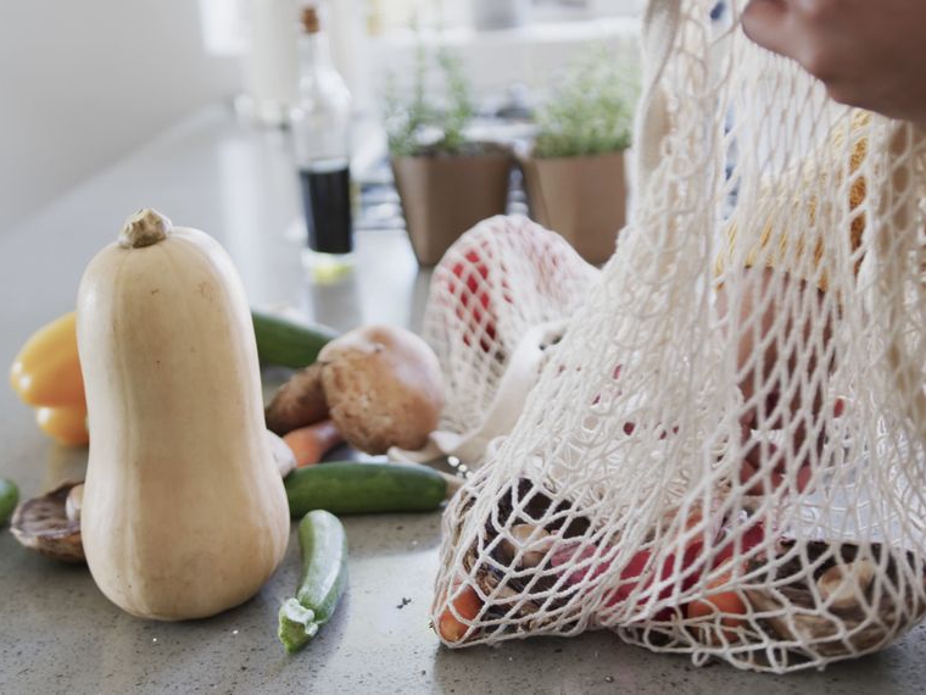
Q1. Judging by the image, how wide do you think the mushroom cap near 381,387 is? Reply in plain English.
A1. That'd be about 0.10 m.

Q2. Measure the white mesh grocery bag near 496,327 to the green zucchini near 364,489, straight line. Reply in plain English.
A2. About 0.22 m apart.

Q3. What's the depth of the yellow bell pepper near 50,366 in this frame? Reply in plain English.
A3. 1.48 m.

